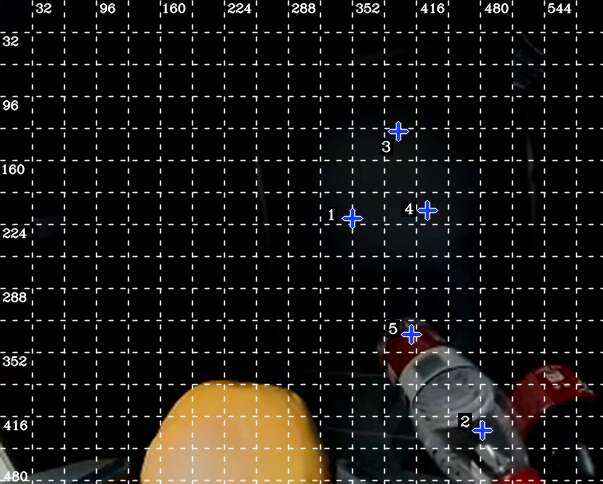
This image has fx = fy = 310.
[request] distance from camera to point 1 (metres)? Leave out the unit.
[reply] 0.351
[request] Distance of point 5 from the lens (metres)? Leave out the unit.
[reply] 0.285
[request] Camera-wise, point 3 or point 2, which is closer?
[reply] point 2
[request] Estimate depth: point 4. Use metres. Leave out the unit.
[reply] 0.323
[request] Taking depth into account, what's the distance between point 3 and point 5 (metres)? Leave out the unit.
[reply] 0.202
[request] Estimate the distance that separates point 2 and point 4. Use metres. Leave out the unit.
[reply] 0.211
